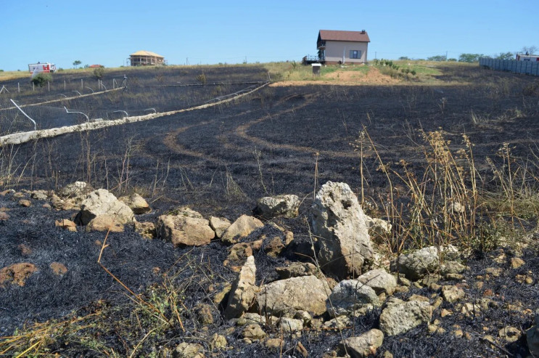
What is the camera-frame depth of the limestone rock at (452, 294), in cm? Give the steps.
Opposite edges: (441, 293), (464, 293)
True size across the line of sight ≈ 15.7 cm
Apparent size = 464 - 441 = 23 px
Focal length ≈ 460 px
Depth = focal length × true size / apparent size = 460 × 15.7 / 23 = 314.0 cm
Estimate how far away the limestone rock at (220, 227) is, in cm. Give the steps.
Opposite edges: (219, 217), (219, 238)
True size across the line of sight ≈ 22.9 cm
Apparent size = 238 - 217 = 21 px
Depth = focal length × true size / apparent size = 460 × 22.9 / 21 = 501.6 cm
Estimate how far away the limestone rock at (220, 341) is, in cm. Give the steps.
Opposite edges: (210, 341), (227, 341)
True size across the line of sight ≈ 10.0 cm
Apparent size = 227 - 210 = 17 px
Depth = focal length × true size / apparent size = 460 × 10.0 / 17 = 270.6 cm
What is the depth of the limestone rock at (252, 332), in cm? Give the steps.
Opposite edges: (241, 333), (266, 333)
True size across the line of sight ≈ 15.2 cm
Apparent size = 266 - 241 = 25 px
Depth = focal length × true size / apparent size = 460 × 15.2 / 25 = 279.7 cm
